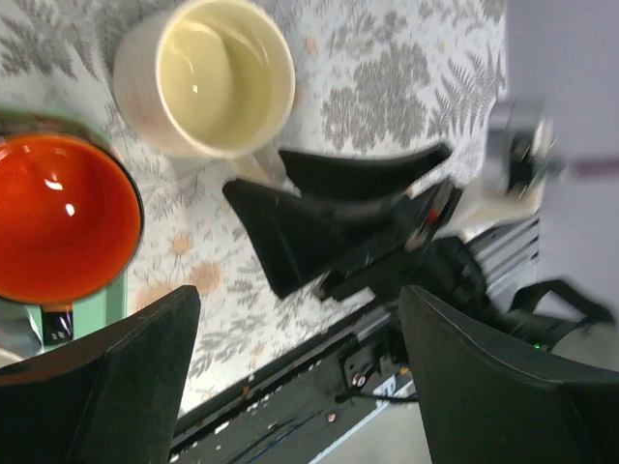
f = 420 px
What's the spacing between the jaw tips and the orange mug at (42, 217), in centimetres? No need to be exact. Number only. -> 21
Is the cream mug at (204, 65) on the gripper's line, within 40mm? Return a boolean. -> false
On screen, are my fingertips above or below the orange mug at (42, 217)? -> below
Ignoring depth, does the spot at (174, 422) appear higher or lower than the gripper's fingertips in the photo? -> lower
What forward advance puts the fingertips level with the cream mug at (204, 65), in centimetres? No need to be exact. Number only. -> 22
